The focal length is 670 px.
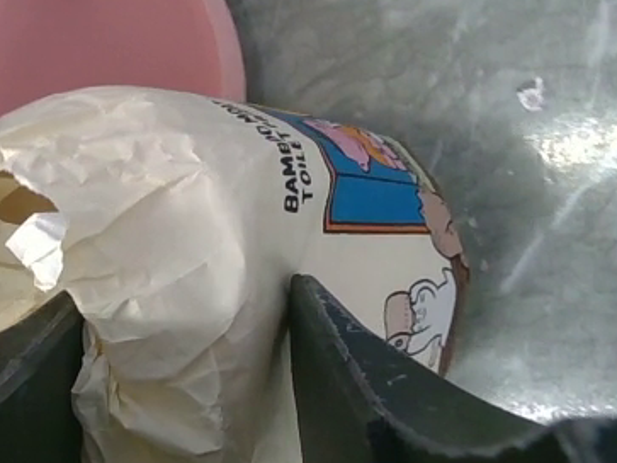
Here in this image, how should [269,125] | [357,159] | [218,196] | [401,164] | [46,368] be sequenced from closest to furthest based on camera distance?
[46,368] < [218,196] < [269,125] < [357,159] < [401,164]

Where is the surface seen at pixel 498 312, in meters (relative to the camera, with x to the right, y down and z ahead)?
(0.067, 0.028, 0.247)

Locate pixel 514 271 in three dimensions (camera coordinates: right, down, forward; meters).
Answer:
(0.071, 0.014, 0.243)

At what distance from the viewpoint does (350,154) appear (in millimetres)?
176

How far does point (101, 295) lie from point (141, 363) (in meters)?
0.014

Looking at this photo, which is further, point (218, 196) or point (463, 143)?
point (463, 143)

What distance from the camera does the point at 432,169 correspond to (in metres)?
0.254

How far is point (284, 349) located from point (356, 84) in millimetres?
154

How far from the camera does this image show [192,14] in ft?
0.892

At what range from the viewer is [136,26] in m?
0.286

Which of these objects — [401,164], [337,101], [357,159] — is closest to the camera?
[357,159]

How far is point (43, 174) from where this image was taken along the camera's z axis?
0.382ft

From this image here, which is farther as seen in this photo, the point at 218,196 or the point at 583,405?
the point at 583,405

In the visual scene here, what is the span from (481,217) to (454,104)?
4.2cm

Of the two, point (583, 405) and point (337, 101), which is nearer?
point (583, 405)

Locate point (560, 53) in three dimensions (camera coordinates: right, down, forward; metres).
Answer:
(0.083, -0.059, 0.228)

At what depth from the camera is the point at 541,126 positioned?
23.4 cm

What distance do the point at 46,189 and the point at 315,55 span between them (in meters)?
0.178

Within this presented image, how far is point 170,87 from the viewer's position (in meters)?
0.281

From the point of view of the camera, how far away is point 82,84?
308 mm

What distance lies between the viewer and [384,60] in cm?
25.9

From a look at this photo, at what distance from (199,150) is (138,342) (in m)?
0.036
